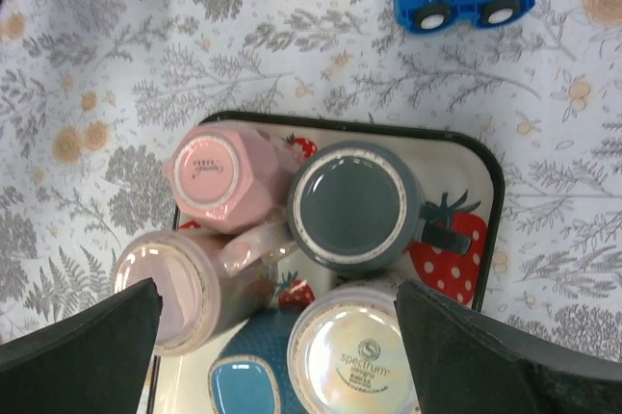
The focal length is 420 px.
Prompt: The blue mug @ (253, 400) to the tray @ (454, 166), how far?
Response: Around 22.2 cm.

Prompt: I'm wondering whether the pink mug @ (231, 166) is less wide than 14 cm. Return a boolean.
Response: True

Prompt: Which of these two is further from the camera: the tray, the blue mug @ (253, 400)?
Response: The tray.

